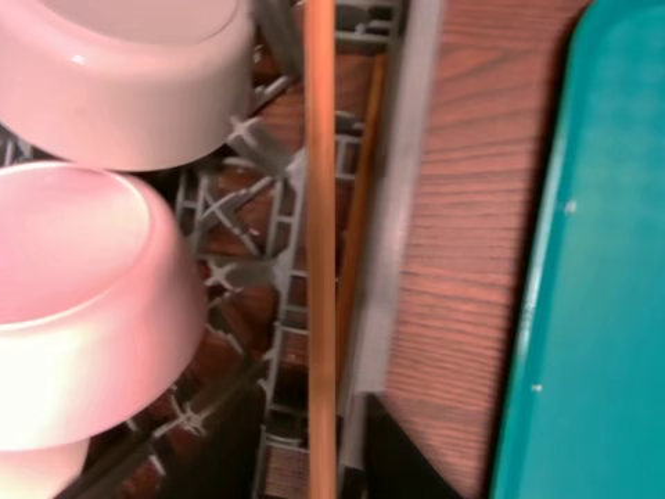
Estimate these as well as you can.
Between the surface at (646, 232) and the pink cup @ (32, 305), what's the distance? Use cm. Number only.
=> 27.5
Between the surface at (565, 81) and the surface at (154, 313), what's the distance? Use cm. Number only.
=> 22.0
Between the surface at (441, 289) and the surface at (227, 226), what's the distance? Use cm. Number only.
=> 12.1
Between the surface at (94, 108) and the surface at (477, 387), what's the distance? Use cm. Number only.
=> 22.1
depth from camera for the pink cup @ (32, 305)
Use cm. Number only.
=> 13.9
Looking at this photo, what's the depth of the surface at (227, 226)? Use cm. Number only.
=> 24.9
